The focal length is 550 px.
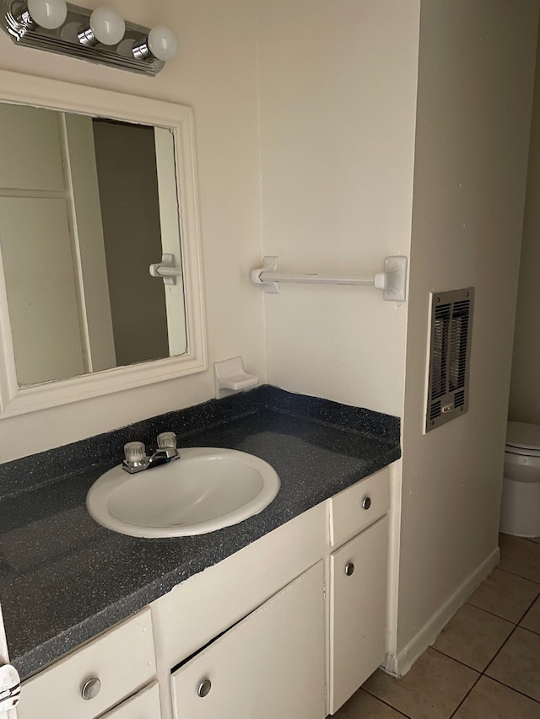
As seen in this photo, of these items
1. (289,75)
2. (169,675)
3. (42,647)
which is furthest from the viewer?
(289,75)

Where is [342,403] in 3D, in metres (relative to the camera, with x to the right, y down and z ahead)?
(0.22, 0.13, 1.65)

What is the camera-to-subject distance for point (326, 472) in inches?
53.2

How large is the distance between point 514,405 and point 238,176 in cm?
194

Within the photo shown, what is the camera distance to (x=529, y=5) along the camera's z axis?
1.69 meters

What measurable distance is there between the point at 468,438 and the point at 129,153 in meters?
1.37

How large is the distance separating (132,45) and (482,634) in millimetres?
2050

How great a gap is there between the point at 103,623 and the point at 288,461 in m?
0.64

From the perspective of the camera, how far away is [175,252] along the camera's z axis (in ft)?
5.02

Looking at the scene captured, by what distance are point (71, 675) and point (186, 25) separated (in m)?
1.51

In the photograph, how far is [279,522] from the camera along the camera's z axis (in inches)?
46.1

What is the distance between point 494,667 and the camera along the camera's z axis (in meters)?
1.72

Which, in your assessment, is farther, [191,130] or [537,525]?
[537,525]

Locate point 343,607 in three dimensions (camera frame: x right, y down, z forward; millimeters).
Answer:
(192, 647, 1432)

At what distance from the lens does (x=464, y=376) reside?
1.73 m

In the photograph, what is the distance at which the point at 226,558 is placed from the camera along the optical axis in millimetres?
1087

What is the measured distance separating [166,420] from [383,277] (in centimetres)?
71

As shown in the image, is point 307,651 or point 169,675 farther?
point 307,651

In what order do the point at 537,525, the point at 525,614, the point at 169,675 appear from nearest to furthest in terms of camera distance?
the point at 169,675 → the point at 525,614 → the point at 537,525

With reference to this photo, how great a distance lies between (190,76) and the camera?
1.49 m

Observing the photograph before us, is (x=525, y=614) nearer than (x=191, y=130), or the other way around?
(x=191, y=130)

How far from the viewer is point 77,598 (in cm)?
89

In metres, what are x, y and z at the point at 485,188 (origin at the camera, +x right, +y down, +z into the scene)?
(0.66, -0.52, 1.68)
